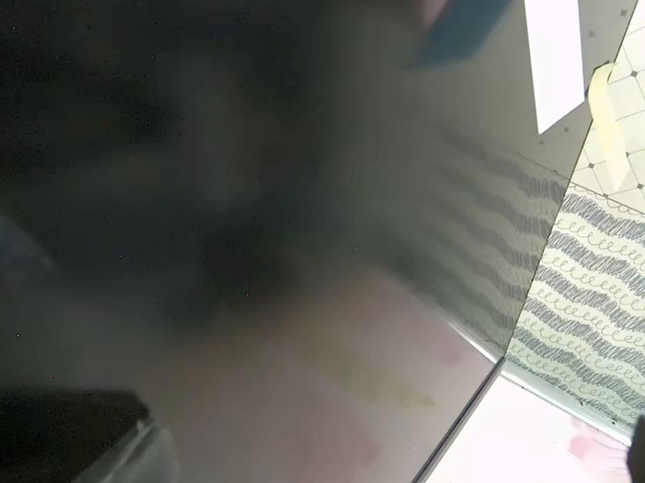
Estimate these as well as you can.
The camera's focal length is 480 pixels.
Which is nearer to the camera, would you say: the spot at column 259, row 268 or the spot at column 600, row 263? The spot at column 259, row 268
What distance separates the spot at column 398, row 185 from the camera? 13.3 centimeters
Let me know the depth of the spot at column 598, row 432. 61.0 centimeters
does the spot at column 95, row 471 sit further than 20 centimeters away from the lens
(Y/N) N
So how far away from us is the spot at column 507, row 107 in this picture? 17.3 centimeters
